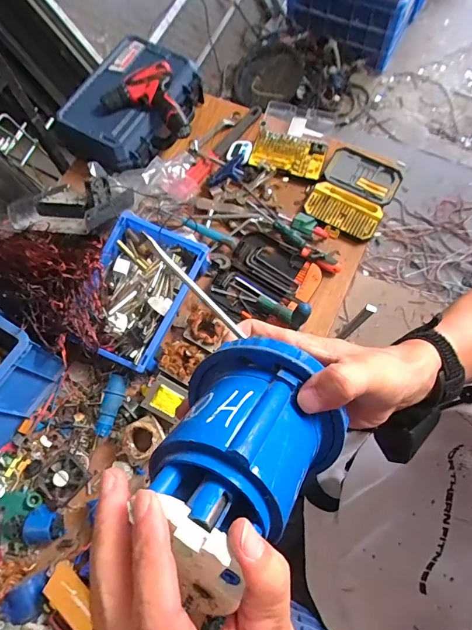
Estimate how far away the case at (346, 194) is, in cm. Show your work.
Endpoints: (372, 157), (334, 230)
Real size ≈ 21.2 cm
Size in the image = √((372 - 334)² + (230 - 157)²) = 82 px
Focal length ≈ 390 px
Depth = focal length · real size / size in the image = 390 · 21.2 / 82 = 100.8 cm
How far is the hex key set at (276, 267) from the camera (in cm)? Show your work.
Endpoints: (235, 246), (313, 294)
Real size ≈ 21.7 cm
Size in the image = √((313 - 235)² + (294 - 246)²) = 92 px
Depth = focal length · real size / size in the image = 390 · 21.7 / 92 = 92.0 cm
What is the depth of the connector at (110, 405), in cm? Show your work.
Endpoints: (118, 374), (103, 438)
Real size ≈ 14.0 cm
Size in the image = √((118 - 103)² + (438 - 374)²) = 66 px
Depth = focal length · real size / size in the image = 390 · 14.0 / 66 = 82.7 cm
